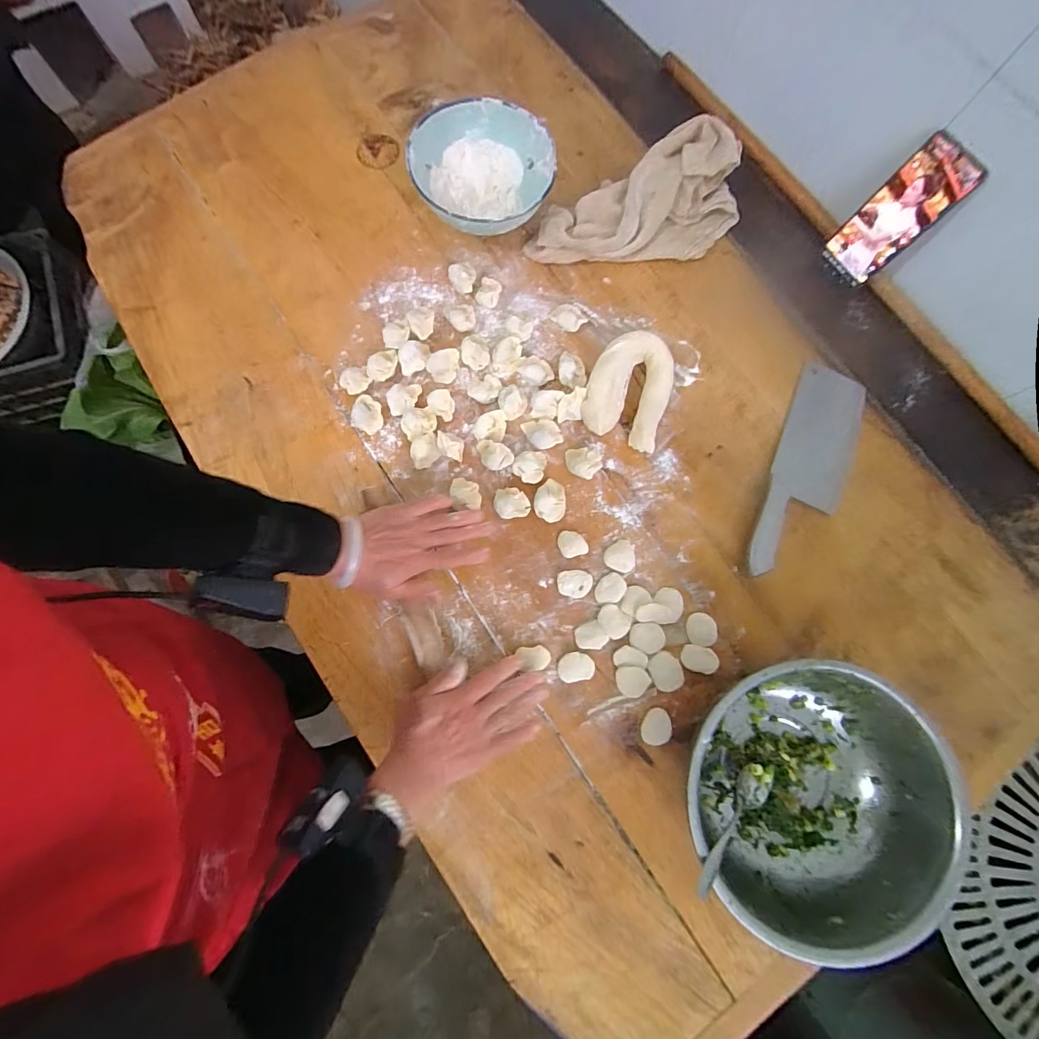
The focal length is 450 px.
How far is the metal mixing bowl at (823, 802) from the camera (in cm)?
44.9
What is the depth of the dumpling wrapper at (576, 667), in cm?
50.6
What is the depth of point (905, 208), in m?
0.551
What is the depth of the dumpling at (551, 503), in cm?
53.7
